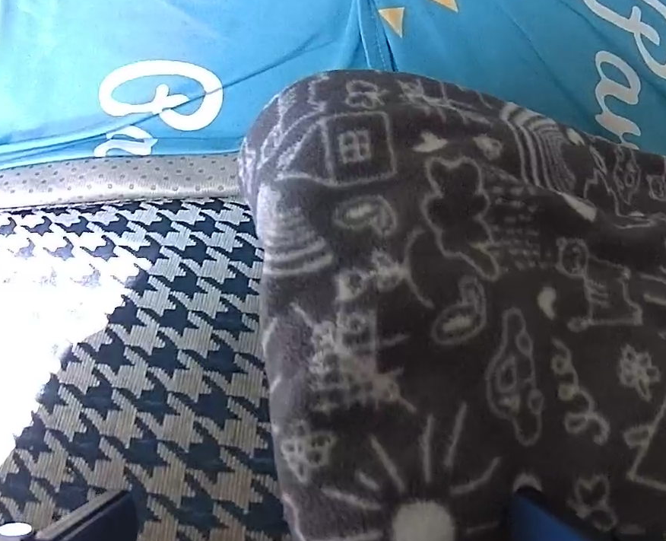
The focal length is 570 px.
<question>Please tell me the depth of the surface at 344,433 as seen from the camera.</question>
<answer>~5.6 inches</answer>
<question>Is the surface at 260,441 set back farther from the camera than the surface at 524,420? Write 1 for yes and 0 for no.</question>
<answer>1</answer>
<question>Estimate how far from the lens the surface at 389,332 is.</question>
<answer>~5.9 inches</answer>
